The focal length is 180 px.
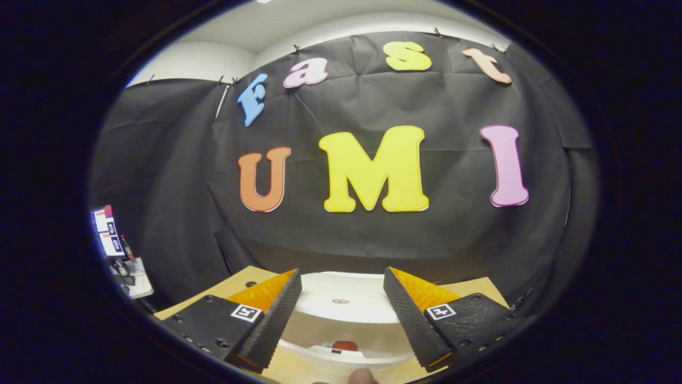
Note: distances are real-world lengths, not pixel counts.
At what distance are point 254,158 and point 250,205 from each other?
24.7 cm

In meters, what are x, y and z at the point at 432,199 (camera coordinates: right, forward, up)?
(0.273, 0.470, -0.003)

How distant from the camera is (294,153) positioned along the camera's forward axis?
0.620 m

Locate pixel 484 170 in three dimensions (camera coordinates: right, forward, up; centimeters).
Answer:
(44.1, 38.7, 10.0)

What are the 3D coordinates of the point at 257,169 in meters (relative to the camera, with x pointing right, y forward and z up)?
(-0.389, 0.692, 0.147)

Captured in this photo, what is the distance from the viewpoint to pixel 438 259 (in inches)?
18.35

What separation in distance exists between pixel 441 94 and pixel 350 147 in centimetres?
41.2

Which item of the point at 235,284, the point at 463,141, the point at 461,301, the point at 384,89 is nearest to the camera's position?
the point at 461,301

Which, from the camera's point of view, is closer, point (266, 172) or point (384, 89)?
point (384, 89)

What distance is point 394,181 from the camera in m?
0.510

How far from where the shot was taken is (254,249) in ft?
2.418

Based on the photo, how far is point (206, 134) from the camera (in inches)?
28.64

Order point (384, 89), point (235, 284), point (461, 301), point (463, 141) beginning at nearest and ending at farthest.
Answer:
point (461, 301), point (463, 141), point (384, 89), point (235, 284)

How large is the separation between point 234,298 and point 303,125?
660 millimetres

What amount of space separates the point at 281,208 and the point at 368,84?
653mm

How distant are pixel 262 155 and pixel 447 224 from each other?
78.8 cm

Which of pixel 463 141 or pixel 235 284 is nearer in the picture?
pixel 463 141

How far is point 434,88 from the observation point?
411 millimetres

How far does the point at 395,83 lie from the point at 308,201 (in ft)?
1.971

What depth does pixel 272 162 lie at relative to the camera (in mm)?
658

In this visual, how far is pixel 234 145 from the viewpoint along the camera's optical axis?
736 millimetres

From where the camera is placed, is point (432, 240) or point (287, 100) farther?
point (287, 100)

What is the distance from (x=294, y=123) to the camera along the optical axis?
610 millimetres
